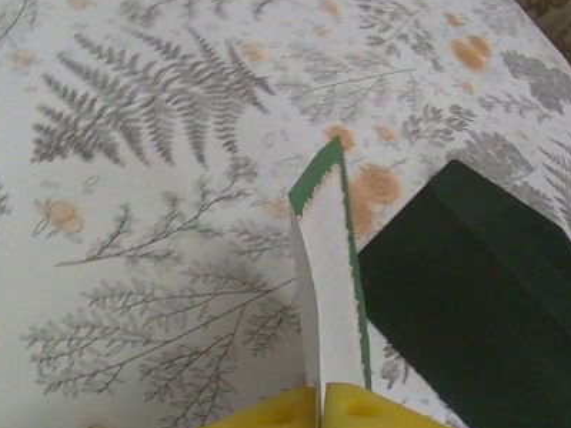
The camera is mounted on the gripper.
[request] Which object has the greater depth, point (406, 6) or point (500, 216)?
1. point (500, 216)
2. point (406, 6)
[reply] 2.
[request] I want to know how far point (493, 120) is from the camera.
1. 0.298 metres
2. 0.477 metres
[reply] 2.
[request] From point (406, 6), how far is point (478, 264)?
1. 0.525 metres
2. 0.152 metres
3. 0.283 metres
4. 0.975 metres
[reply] 3.
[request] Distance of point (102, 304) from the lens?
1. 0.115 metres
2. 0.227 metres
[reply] 2.
